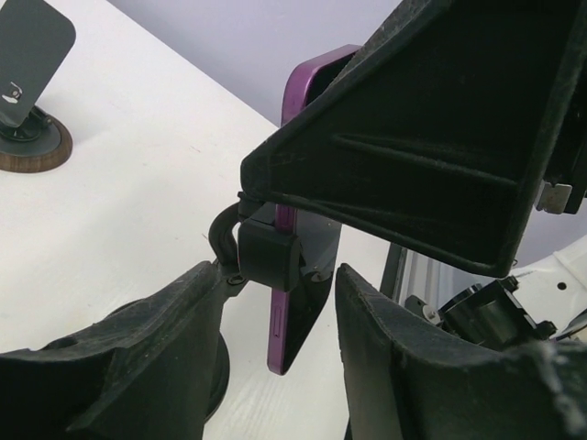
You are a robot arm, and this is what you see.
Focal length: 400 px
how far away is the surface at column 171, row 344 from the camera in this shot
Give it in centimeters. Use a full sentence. The z-distance from the camera to the surface at column 171, row 344 is 8.7 centimeters.
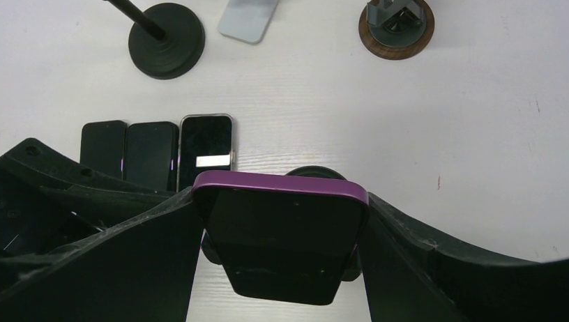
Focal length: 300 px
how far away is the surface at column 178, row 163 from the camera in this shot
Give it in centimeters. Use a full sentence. The z-distance from the camera to the surface at column 178, row 163 is 39.8 centimeters.
